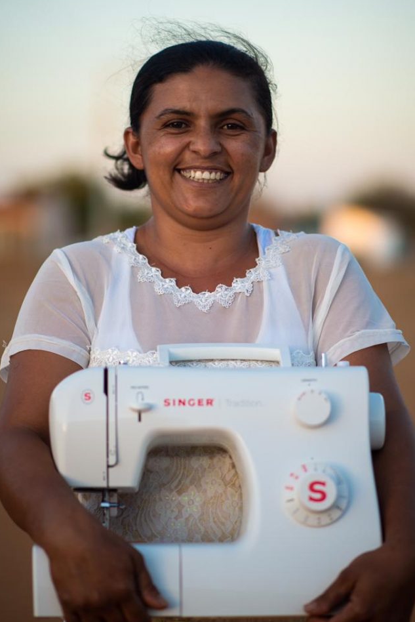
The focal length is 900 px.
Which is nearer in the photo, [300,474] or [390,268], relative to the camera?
[300,474]

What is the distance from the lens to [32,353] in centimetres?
197

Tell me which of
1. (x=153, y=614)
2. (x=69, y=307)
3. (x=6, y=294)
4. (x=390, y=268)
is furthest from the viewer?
(x=390, y=268)

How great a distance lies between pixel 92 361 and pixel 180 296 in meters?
0.27

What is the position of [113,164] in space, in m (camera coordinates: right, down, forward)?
(-0.28, -0.43, 2.66)

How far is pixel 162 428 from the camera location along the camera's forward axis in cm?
181

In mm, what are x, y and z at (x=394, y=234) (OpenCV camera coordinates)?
(10860, -4441, 52499)

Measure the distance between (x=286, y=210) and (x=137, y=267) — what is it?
43335 mm

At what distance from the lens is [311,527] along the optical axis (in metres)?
1.75

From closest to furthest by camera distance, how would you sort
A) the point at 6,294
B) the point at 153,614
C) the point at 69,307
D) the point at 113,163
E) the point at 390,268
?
the point at 153,614 < the point at 69,307 < the point at 113,163 < the point at 6,294 < the point at 390,268

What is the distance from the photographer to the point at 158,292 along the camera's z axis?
6.96 ft

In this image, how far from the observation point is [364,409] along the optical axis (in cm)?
181

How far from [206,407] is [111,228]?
3409cm

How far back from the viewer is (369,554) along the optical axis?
5.67 ft

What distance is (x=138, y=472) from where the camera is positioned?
1830 millimetres

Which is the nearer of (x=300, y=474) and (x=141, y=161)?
(x=300, y=474)

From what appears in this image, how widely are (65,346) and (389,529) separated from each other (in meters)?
0.77

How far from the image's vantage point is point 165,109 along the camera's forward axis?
215cm

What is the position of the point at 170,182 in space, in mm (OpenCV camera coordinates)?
(-89, -311, 2185)

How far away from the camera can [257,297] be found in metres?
2.14

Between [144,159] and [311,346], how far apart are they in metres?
0.63

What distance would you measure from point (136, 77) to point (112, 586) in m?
1.31

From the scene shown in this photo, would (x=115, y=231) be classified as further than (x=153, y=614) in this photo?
Yes
